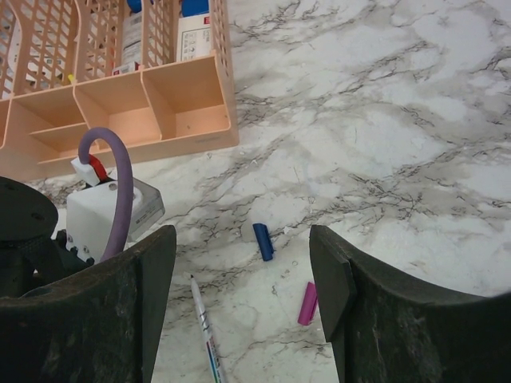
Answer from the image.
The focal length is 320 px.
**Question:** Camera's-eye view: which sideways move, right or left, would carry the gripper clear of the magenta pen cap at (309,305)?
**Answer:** left

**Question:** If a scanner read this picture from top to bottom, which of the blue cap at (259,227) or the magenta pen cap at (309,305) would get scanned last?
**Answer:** the magenta pen cap

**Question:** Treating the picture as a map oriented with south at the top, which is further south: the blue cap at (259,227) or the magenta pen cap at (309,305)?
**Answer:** the blue cap

